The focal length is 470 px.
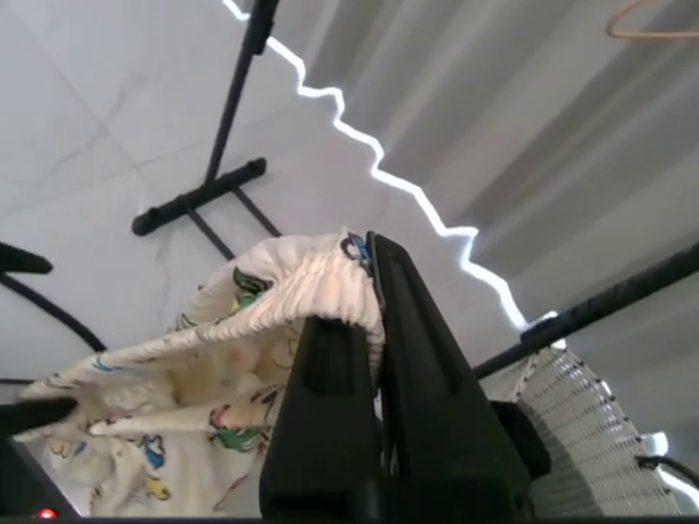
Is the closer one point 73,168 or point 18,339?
point 18,339

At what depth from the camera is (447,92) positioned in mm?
1127

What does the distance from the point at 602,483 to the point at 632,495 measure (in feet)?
0.176

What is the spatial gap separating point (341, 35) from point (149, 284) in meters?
0.820

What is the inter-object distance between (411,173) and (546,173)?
0.371 m

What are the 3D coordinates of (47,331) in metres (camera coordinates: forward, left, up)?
(0.873, 0.585, -0.134)

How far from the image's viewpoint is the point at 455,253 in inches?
54.41

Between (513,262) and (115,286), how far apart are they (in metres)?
0.987

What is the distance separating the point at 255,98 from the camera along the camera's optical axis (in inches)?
54.57

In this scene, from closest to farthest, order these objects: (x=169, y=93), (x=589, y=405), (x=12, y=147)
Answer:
(x=589, y=405)
(x=12, y=147)
(x=169, y=93)

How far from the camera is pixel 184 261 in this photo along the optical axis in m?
1.074

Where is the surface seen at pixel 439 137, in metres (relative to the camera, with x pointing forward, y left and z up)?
(1.199, -0.224, 0.314)

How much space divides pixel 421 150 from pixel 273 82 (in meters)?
0.530

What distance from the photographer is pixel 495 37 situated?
1.006 m

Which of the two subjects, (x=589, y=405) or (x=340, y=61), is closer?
(x=589, y=405)

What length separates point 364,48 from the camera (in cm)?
123.1

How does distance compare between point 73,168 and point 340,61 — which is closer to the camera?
point 73,168

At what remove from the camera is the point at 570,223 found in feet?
3.592

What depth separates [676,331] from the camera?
1.042 meters

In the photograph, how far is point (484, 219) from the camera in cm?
125.1

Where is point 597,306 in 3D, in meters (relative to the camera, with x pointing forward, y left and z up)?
(0.660, -0.340, -0.061)

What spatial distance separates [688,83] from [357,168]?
2.633ft

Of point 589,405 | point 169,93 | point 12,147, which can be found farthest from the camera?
point 169,93
